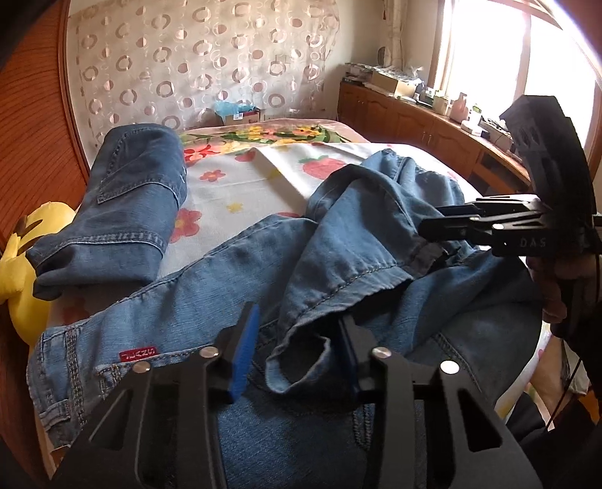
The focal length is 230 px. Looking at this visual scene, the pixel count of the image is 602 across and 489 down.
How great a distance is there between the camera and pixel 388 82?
4.386 ft

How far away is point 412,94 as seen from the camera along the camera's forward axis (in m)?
1.349

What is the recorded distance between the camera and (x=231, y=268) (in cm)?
15.2

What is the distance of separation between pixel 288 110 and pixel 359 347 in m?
2.130

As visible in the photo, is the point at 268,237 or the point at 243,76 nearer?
the point at 268,237

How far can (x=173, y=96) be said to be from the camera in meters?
1.350

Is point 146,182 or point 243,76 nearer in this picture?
point 146,182

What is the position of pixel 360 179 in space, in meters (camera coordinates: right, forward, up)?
(0.060, 0.200, 0.067)

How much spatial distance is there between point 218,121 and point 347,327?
2037 mm

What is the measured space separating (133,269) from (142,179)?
10.7 cm

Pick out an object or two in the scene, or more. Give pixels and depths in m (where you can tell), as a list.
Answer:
- yellow plush toy (23, 263)
- floral sheet (263, 169): 0.306 m
- leg hem (350, 282): 0.119 m

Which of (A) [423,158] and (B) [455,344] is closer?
(B) [455,344]

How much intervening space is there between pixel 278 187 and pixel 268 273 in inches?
6.09

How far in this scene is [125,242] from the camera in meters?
0.143

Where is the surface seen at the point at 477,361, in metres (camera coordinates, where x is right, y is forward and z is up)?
(0.112, 0.097, -0.067)

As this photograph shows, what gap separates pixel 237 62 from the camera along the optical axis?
1346 mm

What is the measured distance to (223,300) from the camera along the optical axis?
13.5 centimetres

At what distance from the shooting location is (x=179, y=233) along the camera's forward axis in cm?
21.4
